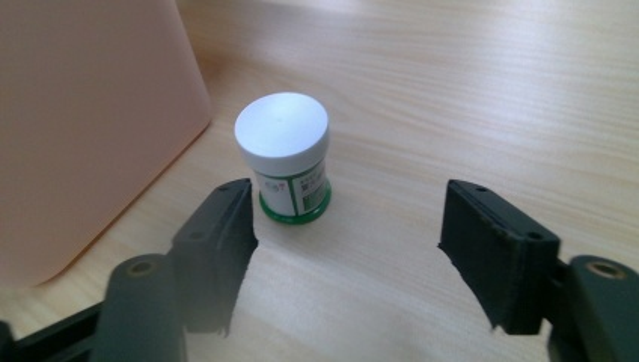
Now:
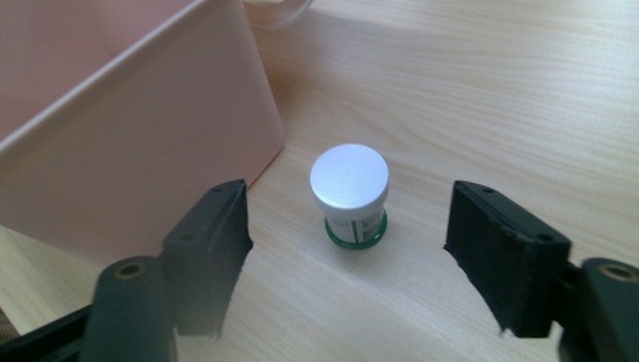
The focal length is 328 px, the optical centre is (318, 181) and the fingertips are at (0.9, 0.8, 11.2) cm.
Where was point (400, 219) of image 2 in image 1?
[345, 189]
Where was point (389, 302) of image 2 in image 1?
[339, 280]
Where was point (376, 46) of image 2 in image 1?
[312, 27]
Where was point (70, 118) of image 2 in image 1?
out of view
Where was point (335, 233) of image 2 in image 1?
[271, 206]
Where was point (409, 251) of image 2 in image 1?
[356, 221]
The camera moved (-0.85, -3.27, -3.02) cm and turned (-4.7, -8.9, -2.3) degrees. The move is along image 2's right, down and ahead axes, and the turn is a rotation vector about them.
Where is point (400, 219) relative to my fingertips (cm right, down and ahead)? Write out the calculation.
In image 1: (345, 189)
Lens distortion: small
Without the rotation = (345, 189) rotated by (4.7, 8.9, 2.3) degrees = (398, 164)
Parallax in y = 164 - 219 = -55 px
Pixels from centre = 164 - 181 = -17 px
Depth = (focal length × move down - pixels from centre × move ahead) / parallax = (328 × (-3.27) - (-17) × (-3.02)) / (-55) = (-1072.56 - 51.34) / (-55) = -1123.9 / (-55) = 20.4 cm
Right of the camera = (x - centre x) × depth / focal length = (400 - 318) × 20.4 / 328 = 5.1 cm
Down from the camera = (y - centre y) × depth / focal length = (219 - 181) × 20.4 / 328 = 2.4 cm
From the fingertips = (right, down, depth) - fingertips = (5.1, 2.4, 20.4) - (0.9, 0.8, 11.2) = (4.2, 1.6, 9.2) cm
Would the fingertips close on that exact spot? no
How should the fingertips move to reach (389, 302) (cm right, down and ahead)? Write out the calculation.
In image 1: (339, 280)
Lens distortion: small
Without the rotation = (339, 280) rotated by (4.7, 8.9, 2.3) degrees = (387, 255)
Parallax in y = 255 - 302 = -47 px
Pixels from centre = 255 - 181 = 74 px
Depth = (focal length × move down - pixels from centre × move ahead) / parallax = (328 × (-3.27) - 74 × (-3.02)) / (-47) = (-1072.56 - (-223.48)) / (-47) = -849.08 / (-47) = 18.1 cm
Right of the camera = (x - centre x) × depth / focal length = (389 - 318) × 18.1 / 328 = 3.9 cm
Down from the camera = (y - centre y) × depth / focal length = (302 - 181) × 18.1 / 328 = 6.7 cm
From the fingertips = (right, down, depth) - fingertips = (3.9, 6.7, 18.1) - (0.9, 0.8, 11.2) = (3.0, 5.9, 6.9) cm
Would the fingertips close on that exact spot? no
